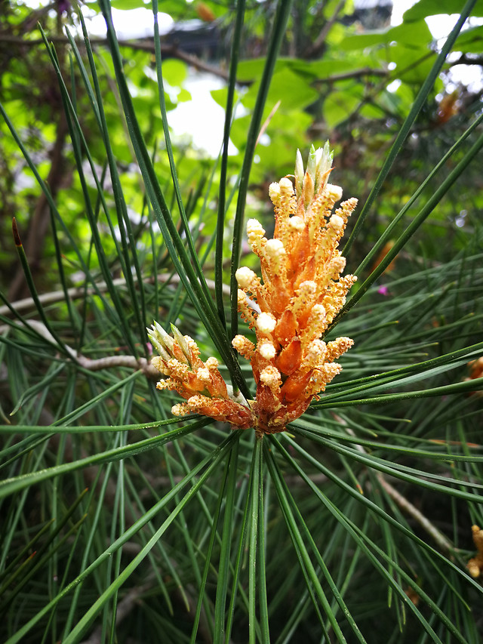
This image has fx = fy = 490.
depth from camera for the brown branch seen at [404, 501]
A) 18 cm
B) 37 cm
A) 18 cm
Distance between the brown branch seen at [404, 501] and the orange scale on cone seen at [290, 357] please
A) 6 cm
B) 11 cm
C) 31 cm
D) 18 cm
B) 11 cm
